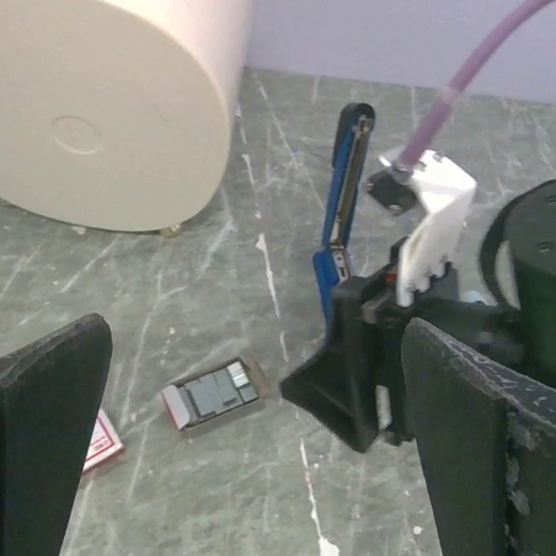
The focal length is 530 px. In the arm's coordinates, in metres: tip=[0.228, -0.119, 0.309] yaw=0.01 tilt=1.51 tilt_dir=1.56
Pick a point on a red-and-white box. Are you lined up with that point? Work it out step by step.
Red-and-white box: pixel (106, 445)
Where the gripper would land, going straight down: (156, 520)
Error right in the image ≈ -0.045 m
Error up in the image ≈ 0.044 m
Image right, in the arm's axes = (cos(yaw), sin(yaw)) = (cos(0.01), sin(0.01)) = (1.000, 0.010)
Image up, in the arm's axes = (-sin(yaw), cos(yaw)) = (-0.010, 1.000)
Move = error right * image right + error up * image up = -0.045 * (1.000, 0.010) + 0.044 * (-0.010, 1.000) = (-0.045, 0.044) m
New position = tip + move = (0.228, -0.119) + (-0.045, 0.044) = (0.183, -0.075) m
Length of the move = sqrt((-0.045)^2 + 0.044^2) = 0.063 m
Lined up (within 0.02 m)? 0.063 >= 0.02, so no
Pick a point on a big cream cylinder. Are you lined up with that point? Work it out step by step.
Big cream cylinder: pixel (76, 60)
Where the gripper would land, going straight down: (156, 520)
Error right in the image ≈ -0.101 m
Error up in the image ≈ 0.230 m
Image right, in the arm's axes = (cos(yaw), sin(yaw)) = (cos(0.01), sin(0.01)) = (1.000, 0.010)
Image up, in the arm's axes = (-sin(yaw), cos(yaw)) = (-0.010, 1.000)
Move = error right * image right + error up * image up = -0.101 * (1.000, 0.010) + 0.230 * (-0.010, 1.000) = (-0.103, 0.229) m
New position = tip + move = (0.228, -0.119) + (-0.103, 0.229) = (0.125, 0.110) m
Length of the move = sqrt((-0.103)^2 + 0.229^2) = 0.251 m
Lined up (within 0.02 m)? 0.251 >= 0.02, so no
